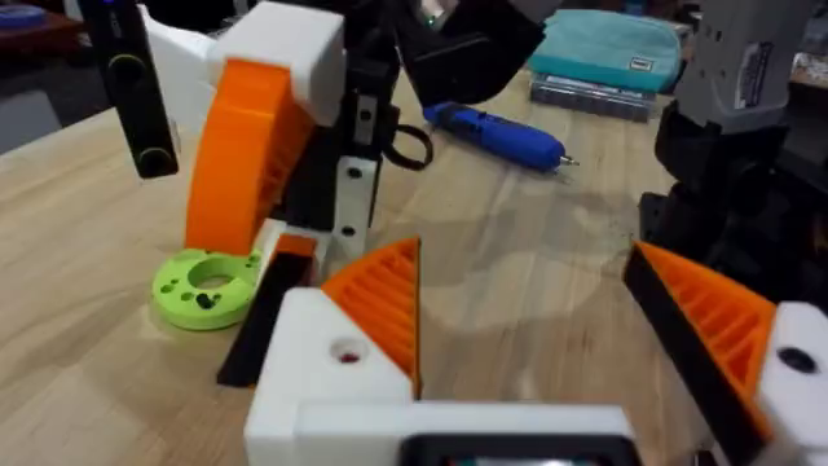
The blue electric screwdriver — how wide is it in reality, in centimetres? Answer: 4.3 cm
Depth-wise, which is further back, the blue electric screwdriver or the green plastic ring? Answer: the blue electric screwdriver
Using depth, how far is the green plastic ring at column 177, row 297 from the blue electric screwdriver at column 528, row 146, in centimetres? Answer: 41.5 cm
